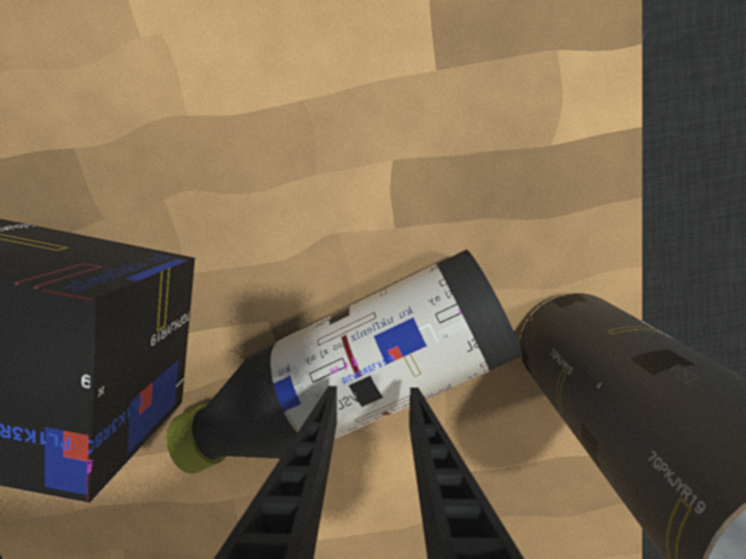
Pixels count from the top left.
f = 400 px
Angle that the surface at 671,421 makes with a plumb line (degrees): 0°
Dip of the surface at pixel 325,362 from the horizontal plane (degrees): 35°
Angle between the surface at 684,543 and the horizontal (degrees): 90°
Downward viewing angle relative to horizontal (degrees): 76°
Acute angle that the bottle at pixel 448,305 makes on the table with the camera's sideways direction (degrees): 27°
